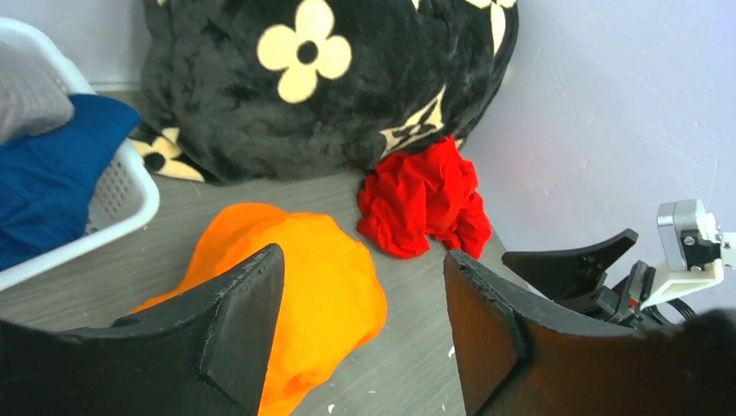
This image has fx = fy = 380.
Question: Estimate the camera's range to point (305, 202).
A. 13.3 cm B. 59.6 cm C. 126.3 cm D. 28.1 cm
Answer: B

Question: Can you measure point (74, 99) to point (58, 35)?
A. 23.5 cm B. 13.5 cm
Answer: B

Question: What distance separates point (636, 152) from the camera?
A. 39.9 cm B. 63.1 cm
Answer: B

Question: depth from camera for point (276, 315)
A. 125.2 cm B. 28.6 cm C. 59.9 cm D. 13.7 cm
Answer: D

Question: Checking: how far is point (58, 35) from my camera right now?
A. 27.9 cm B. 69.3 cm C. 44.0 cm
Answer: C

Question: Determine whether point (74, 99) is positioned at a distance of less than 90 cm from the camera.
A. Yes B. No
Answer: A

